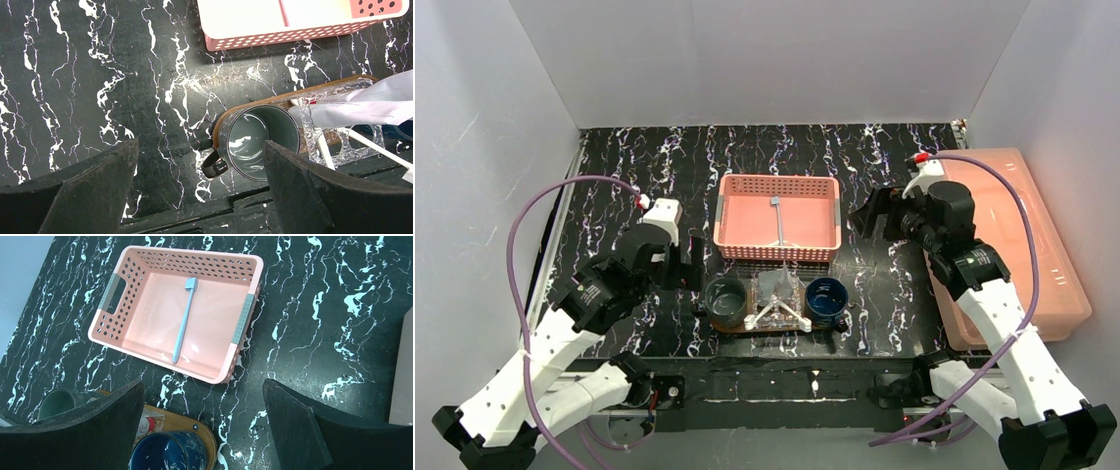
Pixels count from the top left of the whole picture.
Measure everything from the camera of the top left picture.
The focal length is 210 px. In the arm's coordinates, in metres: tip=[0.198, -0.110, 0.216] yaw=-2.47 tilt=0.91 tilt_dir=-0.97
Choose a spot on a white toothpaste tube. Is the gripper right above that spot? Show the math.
White toothpaste tube: at (360, 104)
Where the gripper would land: (189, 132)
Gap right in the picture ≈ 0.159 m
Gap up in the picture ≈ 0.033 m
Picture right, in the arm's axes = (cos(yaw), sin(yaw)) = (cos(-2.47), sin(-2.47)) = (-0.783, -0.622)
Picture up, in the arm's axes = (-sin(yaw), cos(yaw)) = (0.622, -0.783)
Move = gap right * picture right + gap up * picture up = 0.159 * (-0.783, -0.622) + 0.033 * (0.622, -0.783) = (-0.104, -0.125) m
New position = tip + move = (0.198, -0.110) + (-0.104, -0.125) = (0.094, -0.235) m
Distance to move = sqrt((-0.104)^2 + (-0.125)^2) = 0.163 m
Lined up (within 0.02 m)? 0.163 >= 0.02, so no
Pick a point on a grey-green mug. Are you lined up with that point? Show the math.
Grey-green mug: at (258, 141)
Where the gripper would land: (189, 132)
Gap right in the picture ≈ 0.104 m
Gap up in the picture ≈ -0.012 m
Picture right, in the arm's axes = (cos(yaw), sin(yaw)) = (cos(-2.47), sin(-2.47)) = (-0.783, -0.622)
Picture up, in the arm's axes = (-sin(yaw), cos(yaw)) = (0.622, -0.783)
Move = gap right * picture right + gap up * picture up = 0.104 * (-0.783, -0.622) + (-0.012) * (0.622, -0.783) = (-0.089, -0.055) m
New position = tip + move = (0.198, -0.110) + (-0.089, -0.055) = (0.109, -0.165) m
Distance to move = sqrt((-0.089)^2 + (-0.055)^2) = 0.105 m
Lined up (within 0.02 m)? 0.105 >= 0.02, so no
